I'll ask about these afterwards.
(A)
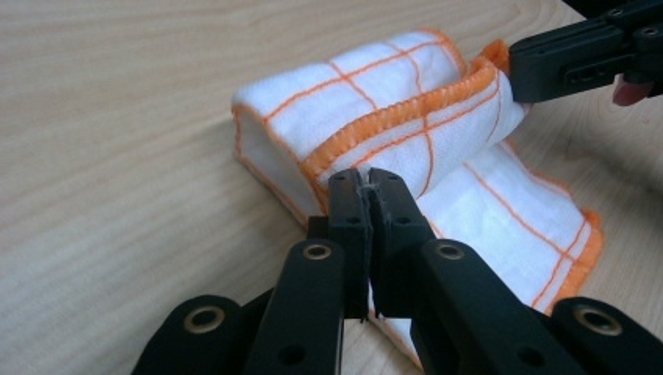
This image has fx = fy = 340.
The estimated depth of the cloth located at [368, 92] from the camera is 0.144 metres.
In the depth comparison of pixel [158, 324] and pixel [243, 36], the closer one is pixel [158, 324].
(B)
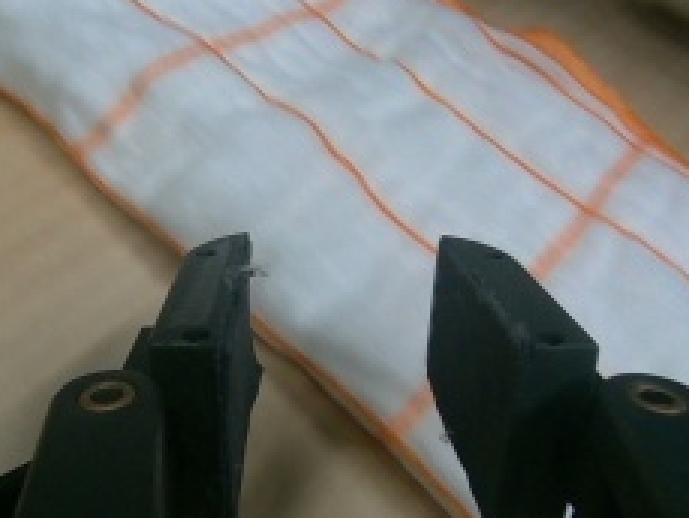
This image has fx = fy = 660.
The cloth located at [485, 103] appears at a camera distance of 0.185 metres.
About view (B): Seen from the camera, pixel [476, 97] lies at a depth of 0.186 metres.
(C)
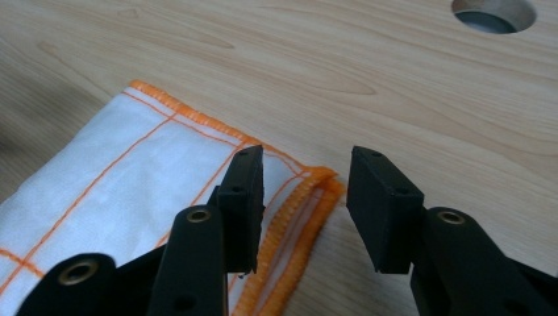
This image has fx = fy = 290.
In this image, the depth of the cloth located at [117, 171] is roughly 0.132 metres.
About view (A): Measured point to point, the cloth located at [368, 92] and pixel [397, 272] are 0.090 metres apart.
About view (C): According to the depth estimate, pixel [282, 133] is 0.153 metres from the camera.
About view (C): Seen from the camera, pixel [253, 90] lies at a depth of 0.172 metres.
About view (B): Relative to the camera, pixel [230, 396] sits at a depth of 0.078 metres.
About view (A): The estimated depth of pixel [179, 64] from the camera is 0.165 metres.
